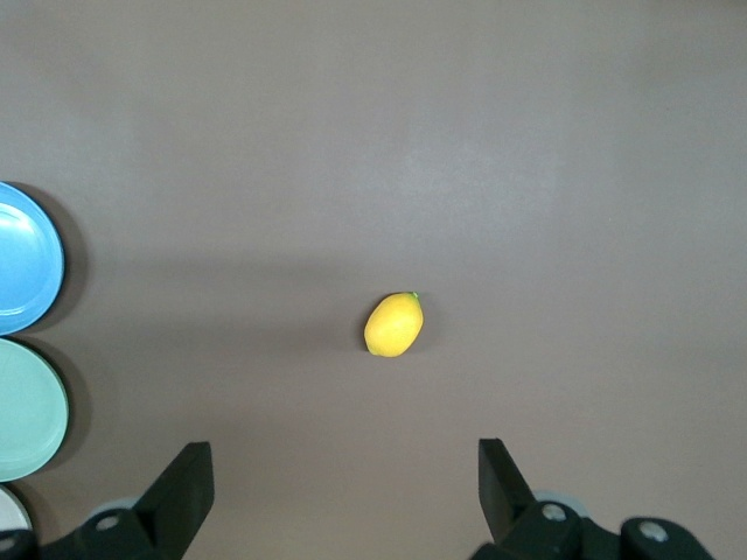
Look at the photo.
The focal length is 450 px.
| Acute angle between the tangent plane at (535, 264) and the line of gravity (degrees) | 90 |
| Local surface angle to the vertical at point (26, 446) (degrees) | 88 |
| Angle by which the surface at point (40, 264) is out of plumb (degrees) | 88 |
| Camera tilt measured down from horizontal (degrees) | 82 |
